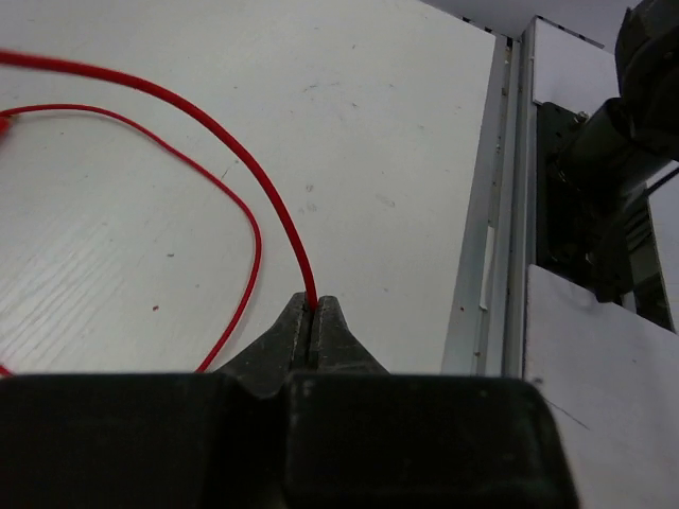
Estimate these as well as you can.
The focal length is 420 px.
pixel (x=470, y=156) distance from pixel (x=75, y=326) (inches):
11.4
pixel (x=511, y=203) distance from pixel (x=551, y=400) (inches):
6.3
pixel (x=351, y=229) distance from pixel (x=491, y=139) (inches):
7.1
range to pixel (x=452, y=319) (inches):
9.5
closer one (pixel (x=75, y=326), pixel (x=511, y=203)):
pixel (x=75, y=326)
